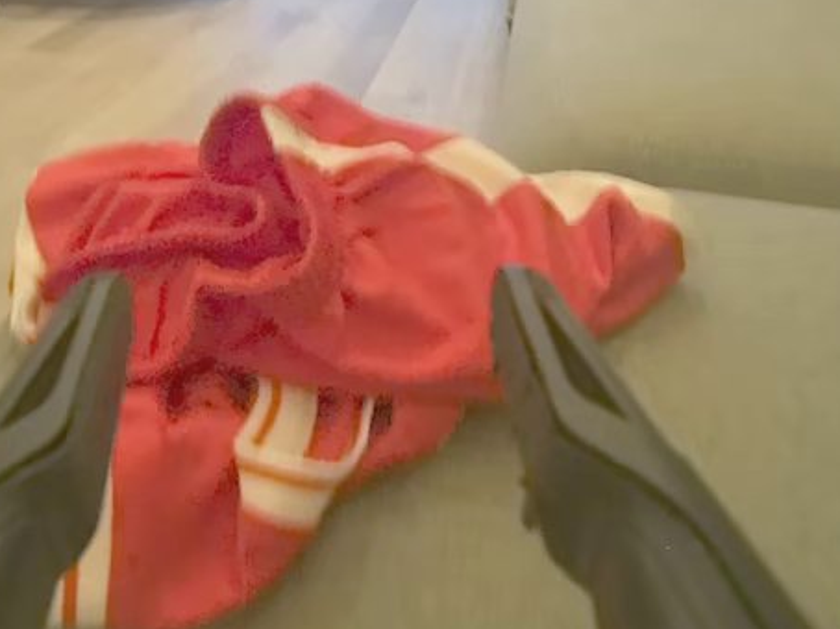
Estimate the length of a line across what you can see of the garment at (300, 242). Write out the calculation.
True size ~ 14.4 cm
Opposite edges: (250, 97), (381, 470)
Size in the image = sqrt((381 - 250)**2 + (470 - 97)**2) = 395 px
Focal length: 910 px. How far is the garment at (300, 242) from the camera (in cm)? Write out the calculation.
Distance from the camera = focal length * true size / size in the image = 910 * 14.4 / 395 = 33.2 cm
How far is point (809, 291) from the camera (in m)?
0.411
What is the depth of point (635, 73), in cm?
79.2
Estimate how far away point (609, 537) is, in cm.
7.6
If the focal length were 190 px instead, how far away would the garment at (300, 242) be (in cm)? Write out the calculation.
Distance from the camera = focal length * true size / size in the image = 190 * 14.4 / 395 = 6.9 cm
